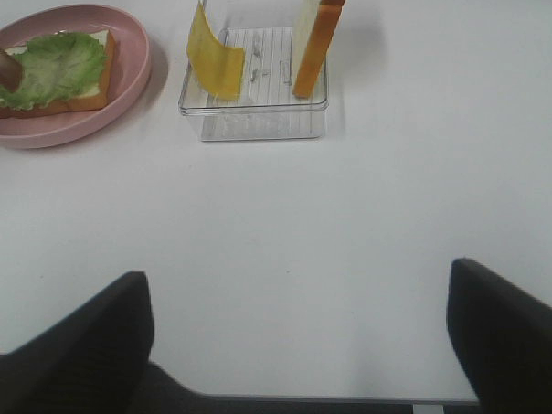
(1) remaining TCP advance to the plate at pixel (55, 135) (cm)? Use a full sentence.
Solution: The gripper's remaining advance to be level with the plate at pixel (55, 135) is 32.4 centimeters.
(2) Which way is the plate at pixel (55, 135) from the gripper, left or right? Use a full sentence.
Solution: With the gripper as reference, the plate at pixel (55, 135) sits to the left.
